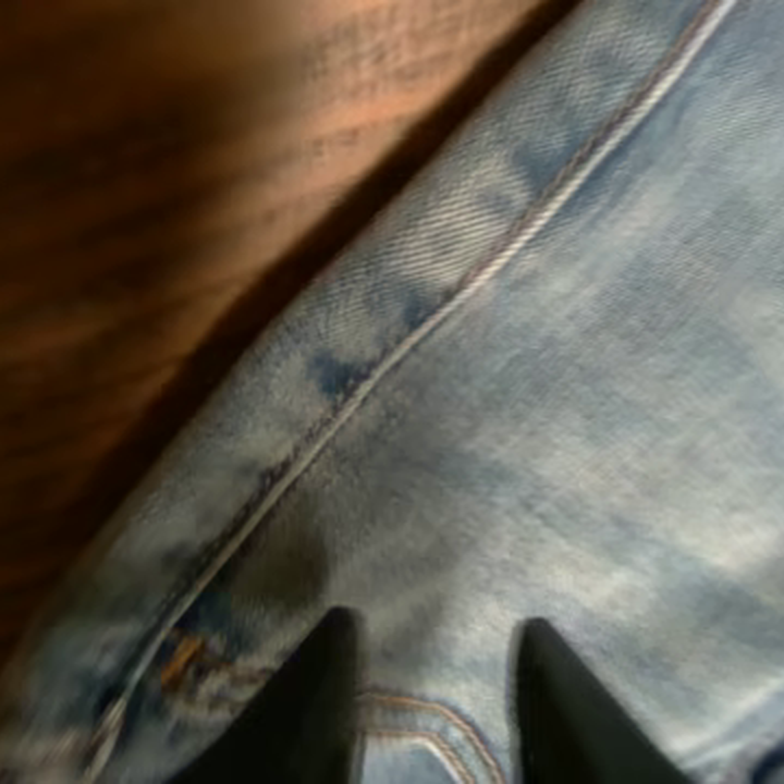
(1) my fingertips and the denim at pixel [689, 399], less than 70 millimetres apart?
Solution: yes
